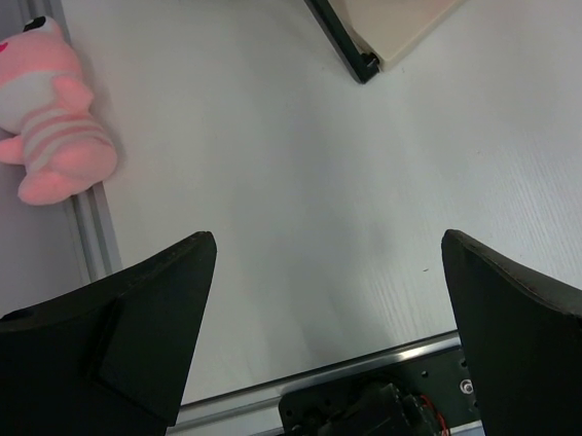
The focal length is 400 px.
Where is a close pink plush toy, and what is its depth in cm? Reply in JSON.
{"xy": [41, 99], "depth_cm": 38.5}
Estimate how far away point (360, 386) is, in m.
0.393
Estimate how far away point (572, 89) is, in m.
0.413
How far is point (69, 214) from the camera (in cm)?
45.9
